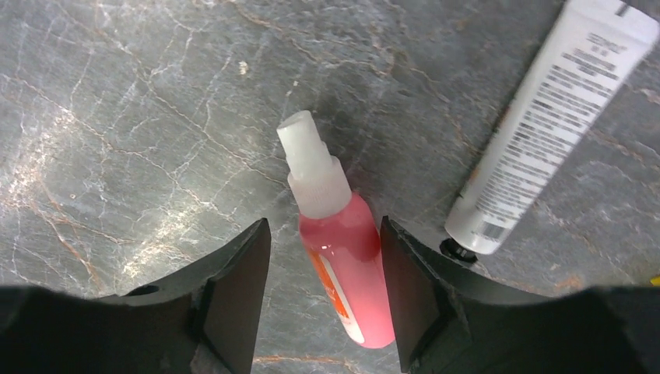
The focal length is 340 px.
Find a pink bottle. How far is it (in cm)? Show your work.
Position in the image: (340, 238)
Edges: (304, 247), (371, 214)
Size in pixels = sqrt((371 - 304)**2 + (247 - 214)**2) = 75 px
Actual size ~ 3.0 cm
Depth = focal length * actual size / size in pixels = 340 * 3.0 / 75 = 13.6 cm
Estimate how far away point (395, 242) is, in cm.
12.0
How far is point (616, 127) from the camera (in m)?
0.140
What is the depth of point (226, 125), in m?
0.141
